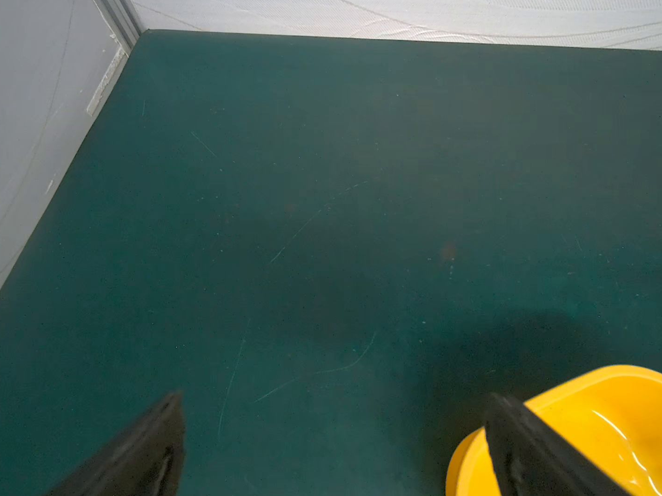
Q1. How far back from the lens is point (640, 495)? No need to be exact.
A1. 205 mm

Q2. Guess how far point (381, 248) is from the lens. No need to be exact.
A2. 291 mm

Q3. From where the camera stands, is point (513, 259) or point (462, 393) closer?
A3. point (462, 393)

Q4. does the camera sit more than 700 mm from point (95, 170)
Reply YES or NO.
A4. NO

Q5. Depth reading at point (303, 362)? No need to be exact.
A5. 254 mm

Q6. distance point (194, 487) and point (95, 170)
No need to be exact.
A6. 312 mm

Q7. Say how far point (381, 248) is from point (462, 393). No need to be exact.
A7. 128 mm

